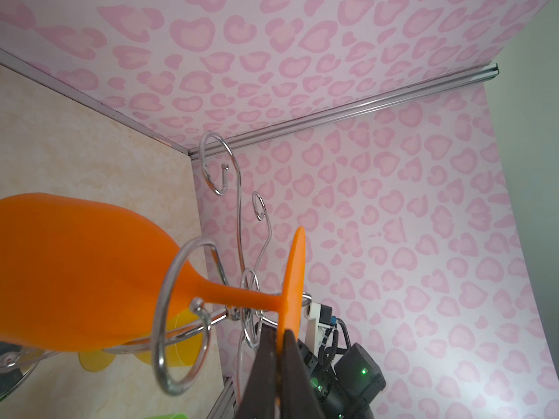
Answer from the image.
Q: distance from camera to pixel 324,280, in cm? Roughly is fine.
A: 77 cm
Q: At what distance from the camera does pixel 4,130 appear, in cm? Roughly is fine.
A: 31 cm
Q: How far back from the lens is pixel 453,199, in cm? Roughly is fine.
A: 71 cm
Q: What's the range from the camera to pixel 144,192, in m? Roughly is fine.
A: 0.55 m
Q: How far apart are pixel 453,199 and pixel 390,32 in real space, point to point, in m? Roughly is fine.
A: 0.48 m
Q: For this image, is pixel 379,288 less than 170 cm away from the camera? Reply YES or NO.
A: YES
